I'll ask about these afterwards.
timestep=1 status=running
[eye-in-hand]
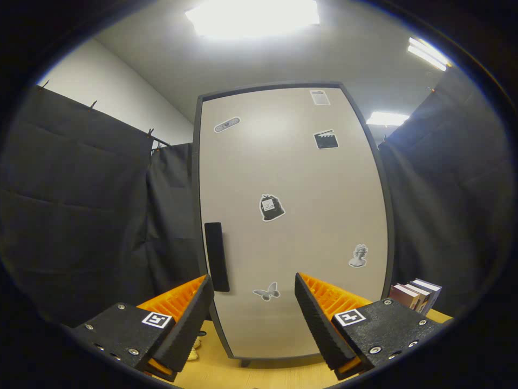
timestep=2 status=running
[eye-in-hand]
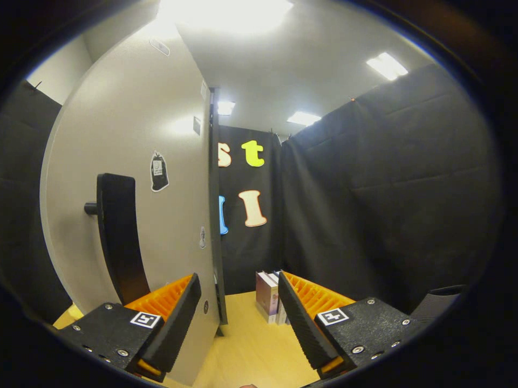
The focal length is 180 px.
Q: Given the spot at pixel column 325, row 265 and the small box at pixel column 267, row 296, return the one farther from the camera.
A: The spot at pixel column 325, row 265.
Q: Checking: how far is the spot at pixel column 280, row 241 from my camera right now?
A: Approximately 50.9 inches.
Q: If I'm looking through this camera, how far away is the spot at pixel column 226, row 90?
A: Approximately 87.7 inches.
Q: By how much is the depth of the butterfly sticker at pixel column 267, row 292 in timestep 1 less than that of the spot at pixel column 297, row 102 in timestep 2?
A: 91.0 inches.
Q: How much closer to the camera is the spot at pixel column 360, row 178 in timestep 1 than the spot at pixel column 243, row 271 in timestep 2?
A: 32.4 inches.
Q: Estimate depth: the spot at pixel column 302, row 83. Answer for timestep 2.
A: Approximately 80.1 inches.
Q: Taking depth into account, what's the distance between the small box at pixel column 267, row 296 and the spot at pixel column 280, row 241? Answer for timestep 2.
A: Approximately 29.9 inches.
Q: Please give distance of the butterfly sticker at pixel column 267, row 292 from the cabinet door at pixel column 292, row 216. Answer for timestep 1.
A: Approximately 6.3 inches.
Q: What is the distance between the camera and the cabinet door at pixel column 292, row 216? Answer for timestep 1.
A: Approximately 11.3 inches.
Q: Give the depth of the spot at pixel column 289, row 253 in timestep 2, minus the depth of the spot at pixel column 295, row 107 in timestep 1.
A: 34.5 inches.
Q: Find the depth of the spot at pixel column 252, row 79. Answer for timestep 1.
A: Approximately 74.5 inches.
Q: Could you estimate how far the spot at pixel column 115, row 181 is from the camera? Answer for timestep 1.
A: Approximately 34.0 inches.
